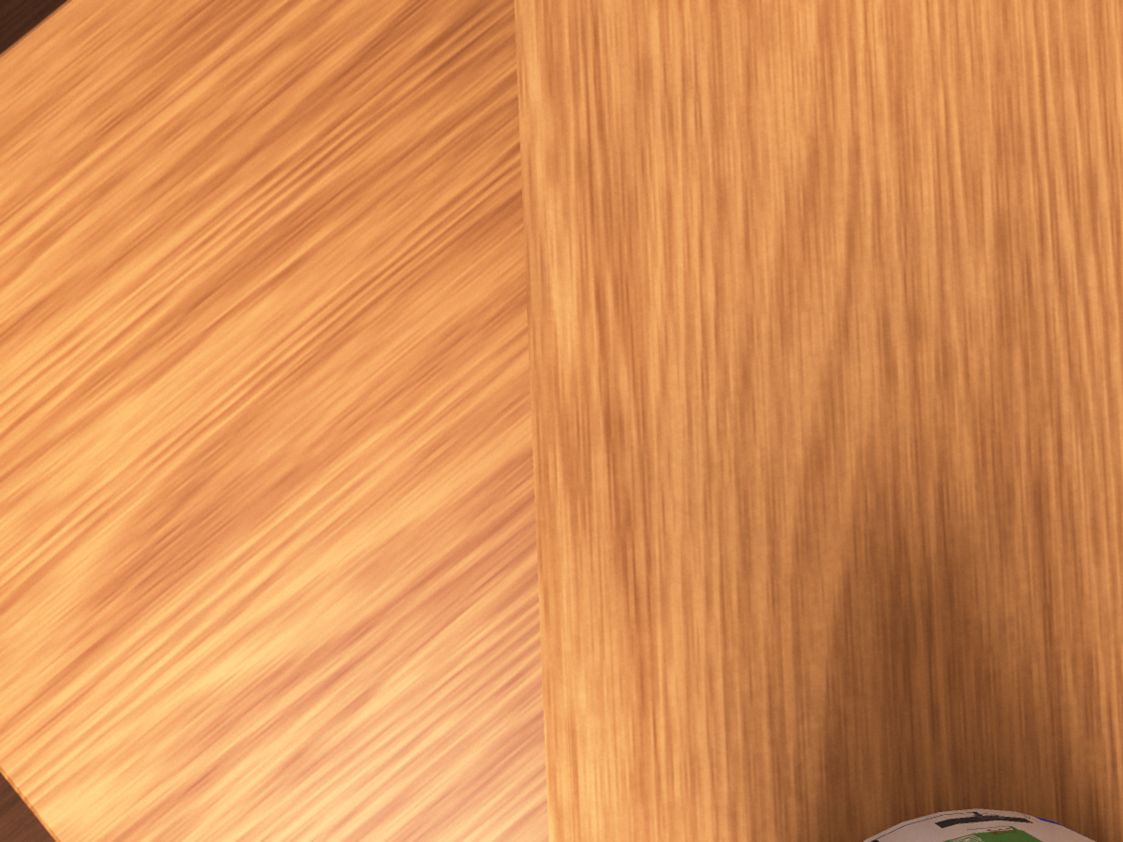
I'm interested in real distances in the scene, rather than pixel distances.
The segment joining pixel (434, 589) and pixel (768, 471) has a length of 62.0 cm.
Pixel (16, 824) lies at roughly 172.6 cm from the camera.
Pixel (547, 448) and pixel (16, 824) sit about 140.0 cm from each other.
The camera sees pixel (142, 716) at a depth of 101.7 cm.
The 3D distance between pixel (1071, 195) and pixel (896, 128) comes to 3.2 cm.
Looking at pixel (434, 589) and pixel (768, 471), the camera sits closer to pixel (768, 471).
